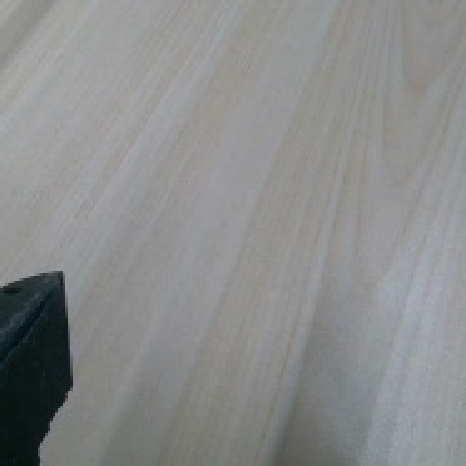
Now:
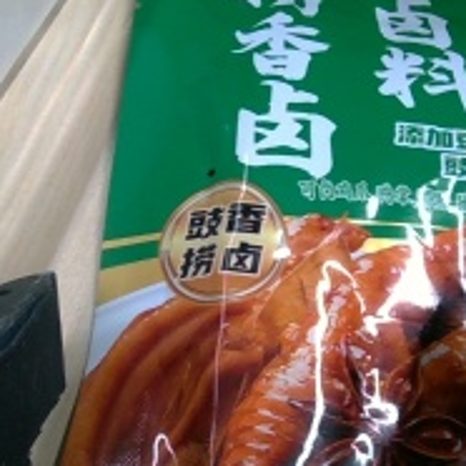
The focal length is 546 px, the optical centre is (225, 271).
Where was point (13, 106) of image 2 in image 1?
out of view
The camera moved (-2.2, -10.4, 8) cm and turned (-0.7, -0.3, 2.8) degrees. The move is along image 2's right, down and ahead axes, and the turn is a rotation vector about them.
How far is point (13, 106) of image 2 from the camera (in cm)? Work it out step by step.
Same point in image 1: out of view, so can't triangulate
Estimated depth: about 13.1 cm
